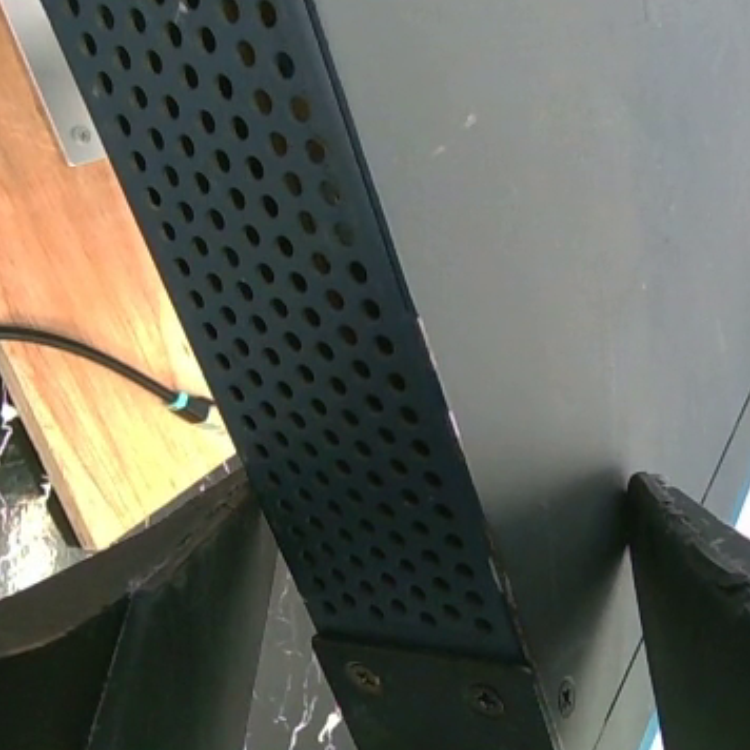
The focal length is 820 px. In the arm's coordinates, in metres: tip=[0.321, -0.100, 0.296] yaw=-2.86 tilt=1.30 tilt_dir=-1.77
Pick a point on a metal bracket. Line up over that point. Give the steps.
Metal bracket: pixel (68, 129)
Spot straight below the gripper: (456, 486)
Error right in the image ≈ 0.083 m, ignoring height (the point only appears left of the landing spot because of the viewpoint)
Error up in the image ≈ 0.171 m
Image right, in the arm's axes = (cos(yaw), sin(yaw)) = (cos(-2.86), sin(-2.86)) = (-0.961, -0.278)
Image up, in the arm's axes = (-sin(yaw), cos(yaw)) = (0.278, -0.961)
Move = error right * image right + error up * image up = 0.083 * (-0.961, -0.278) + 0.171 * (0.278, -0.961) = (-0.032, -0.187) m
Target = tip + move = (0.321, -0.100) + (-0.032, -0.187) = (0.289, -0.287) m
Distance to move = sqrt((-0.032)^2 + (-0.187)^2) = 0.190 m
Lined up to begin with (within 0.02 m)? 0.190 >= 0.02, so no
